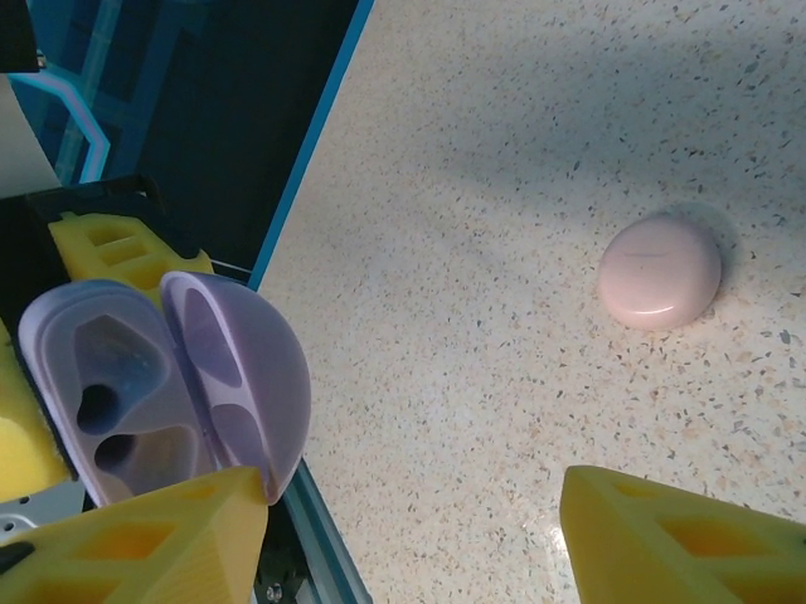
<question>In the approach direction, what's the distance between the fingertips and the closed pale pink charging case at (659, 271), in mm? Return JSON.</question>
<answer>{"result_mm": 117}</answer>
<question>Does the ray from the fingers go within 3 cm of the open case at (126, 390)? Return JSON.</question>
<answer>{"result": false}</answer>
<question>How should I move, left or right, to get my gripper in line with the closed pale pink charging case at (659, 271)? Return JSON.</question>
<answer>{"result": "right"}</answer>
